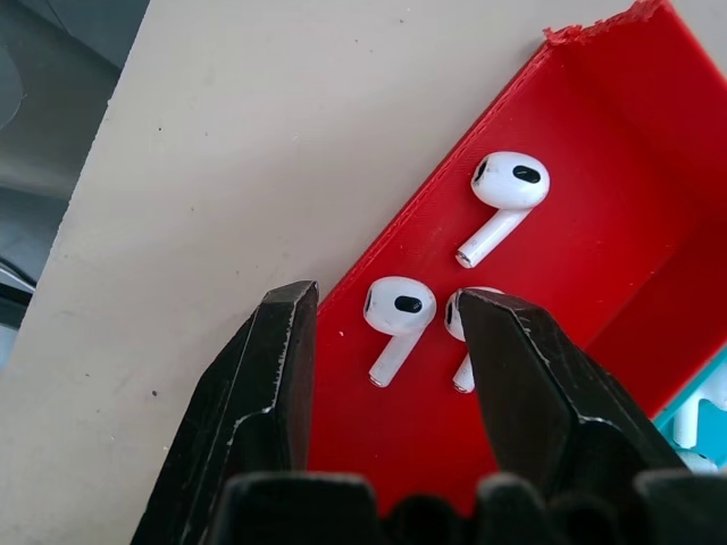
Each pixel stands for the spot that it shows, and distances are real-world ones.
As the crow flies, pixel (426, 106) to pixel (34, 126) is 216 mm.
From the viewpoint of this photo, pixel (426, 106) is 116 mm away.
Comparing how far pixel (34, 126) and pixel (725, 271) are from the camera, the nearer is pixel (725, 271).
